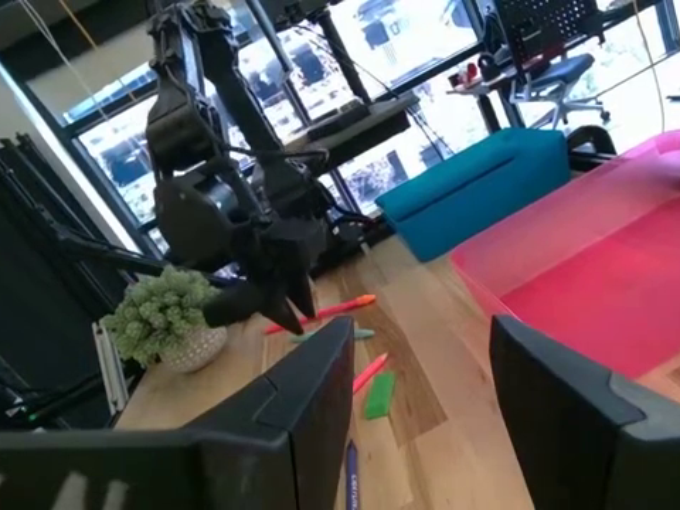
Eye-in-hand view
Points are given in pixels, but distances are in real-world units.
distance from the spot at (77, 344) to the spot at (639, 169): 331 cm
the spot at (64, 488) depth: 4 cm
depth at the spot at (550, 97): 344 cm
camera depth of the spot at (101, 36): 320 cm
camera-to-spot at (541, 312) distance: 40 cm
